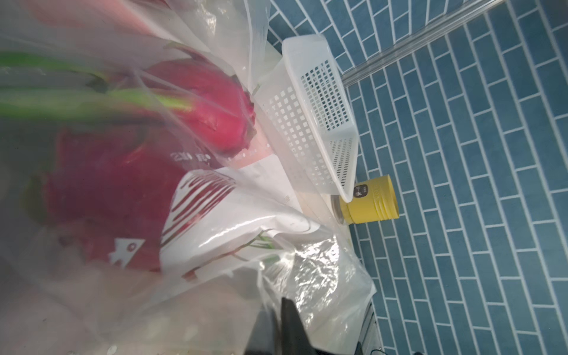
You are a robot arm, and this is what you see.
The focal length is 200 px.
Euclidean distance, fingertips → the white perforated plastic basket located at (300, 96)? 25.7 centimeters
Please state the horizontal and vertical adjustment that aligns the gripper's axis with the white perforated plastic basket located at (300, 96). 3.3 centimeters to the right, 7.1 centimeters up
